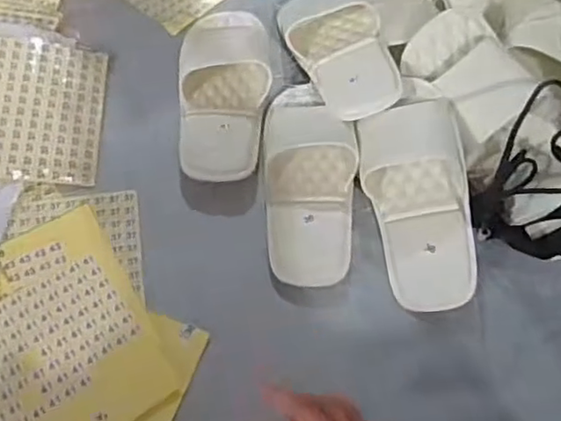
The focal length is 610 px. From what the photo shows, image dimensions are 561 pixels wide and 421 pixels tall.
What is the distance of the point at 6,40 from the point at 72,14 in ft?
0.274

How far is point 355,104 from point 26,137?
13.11 inches

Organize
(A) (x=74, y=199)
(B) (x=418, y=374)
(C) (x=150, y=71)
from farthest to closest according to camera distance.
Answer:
(C) (x=150, y=71), (A) (x=74, y=199), (B) (x=418, y=374)

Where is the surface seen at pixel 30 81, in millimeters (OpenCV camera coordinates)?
(-263, -136, 646)

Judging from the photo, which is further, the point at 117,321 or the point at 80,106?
the point at 80,106

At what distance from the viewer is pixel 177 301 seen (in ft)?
1.835

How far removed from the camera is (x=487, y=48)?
63.3 centimetres

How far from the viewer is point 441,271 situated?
565 millimetres

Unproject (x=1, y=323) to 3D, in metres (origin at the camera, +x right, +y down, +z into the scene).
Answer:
(-0.242, 0.098, 0.533)

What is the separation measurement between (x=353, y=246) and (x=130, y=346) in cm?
23.0

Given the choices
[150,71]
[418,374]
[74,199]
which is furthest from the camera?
[150,71]

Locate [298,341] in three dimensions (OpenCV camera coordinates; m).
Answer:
(0.016, 0.116, 0.542)

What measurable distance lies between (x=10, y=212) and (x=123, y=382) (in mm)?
201

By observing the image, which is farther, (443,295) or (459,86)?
(459,86)

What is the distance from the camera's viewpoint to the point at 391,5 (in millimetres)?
712

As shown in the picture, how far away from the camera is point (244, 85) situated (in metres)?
0.680

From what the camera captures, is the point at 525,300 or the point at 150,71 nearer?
the point at 525,300

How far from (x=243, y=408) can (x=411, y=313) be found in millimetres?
179

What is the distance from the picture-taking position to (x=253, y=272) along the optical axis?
1.899 feet

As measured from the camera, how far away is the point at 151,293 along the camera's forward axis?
561mm

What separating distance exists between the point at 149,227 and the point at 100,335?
0.114 metres

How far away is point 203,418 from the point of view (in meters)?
0.501

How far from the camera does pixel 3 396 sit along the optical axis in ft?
1.657
